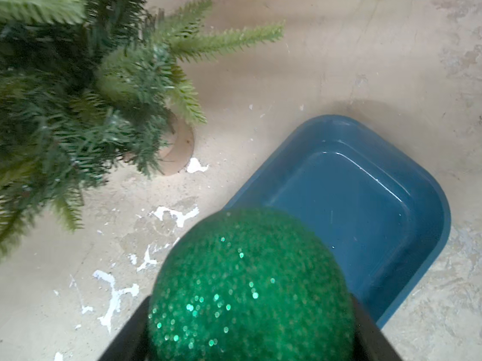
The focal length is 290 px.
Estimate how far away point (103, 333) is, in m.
0.350
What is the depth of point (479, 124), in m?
0.333
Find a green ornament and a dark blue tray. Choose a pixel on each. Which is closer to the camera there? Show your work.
Green ornament: pixel (253, 319), depth ≈ 6.2 cm
Dark blue tray: pixel (336, 175), depth ≈ 34.6 cm
Depths: 6.2 < 34.6
Closer to the camera: green ornament
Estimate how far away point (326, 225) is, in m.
0.330
